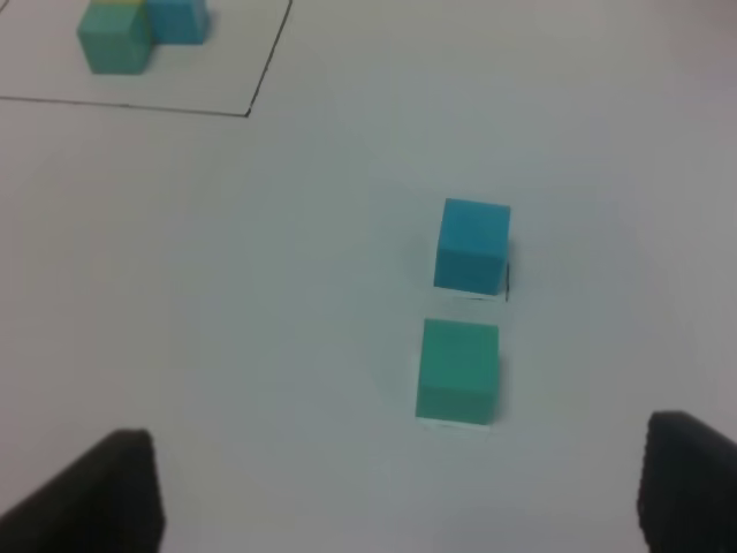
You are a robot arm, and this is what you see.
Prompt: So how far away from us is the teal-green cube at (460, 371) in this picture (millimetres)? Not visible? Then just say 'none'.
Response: I'd estimate 361 millimetres.

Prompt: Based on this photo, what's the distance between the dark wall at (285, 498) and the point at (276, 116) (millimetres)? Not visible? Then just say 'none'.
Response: none

